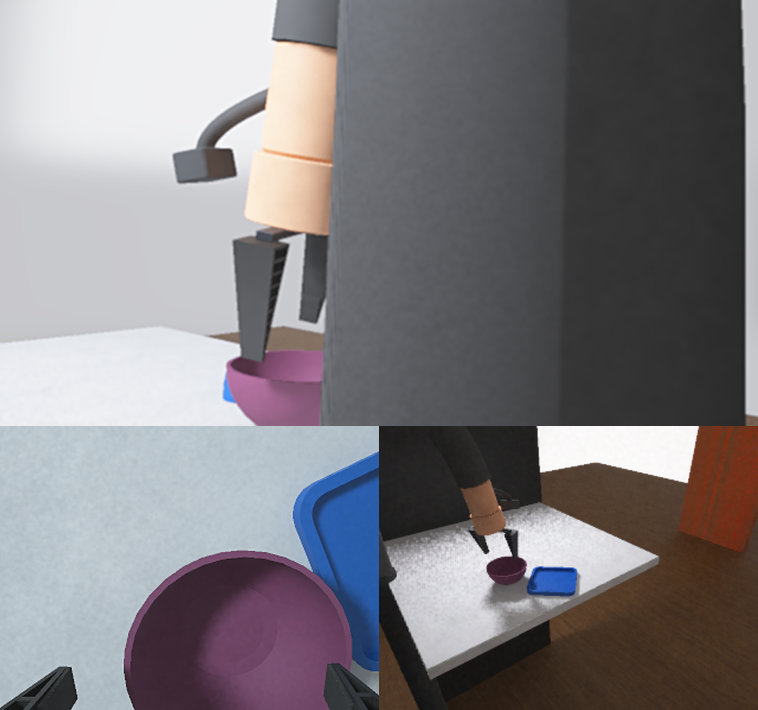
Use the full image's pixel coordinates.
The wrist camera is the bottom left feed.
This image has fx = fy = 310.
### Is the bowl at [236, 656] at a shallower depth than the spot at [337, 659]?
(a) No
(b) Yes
a

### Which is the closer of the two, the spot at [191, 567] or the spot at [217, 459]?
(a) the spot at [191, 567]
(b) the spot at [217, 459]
a

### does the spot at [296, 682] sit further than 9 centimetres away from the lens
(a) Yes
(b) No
a

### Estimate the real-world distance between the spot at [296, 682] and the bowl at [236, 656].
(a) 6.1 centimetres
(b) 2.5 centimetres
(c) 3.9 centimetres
c

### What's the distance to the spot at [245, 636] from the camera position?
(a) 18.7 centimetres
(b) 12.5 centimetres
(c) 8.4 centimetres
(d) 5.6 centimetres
a

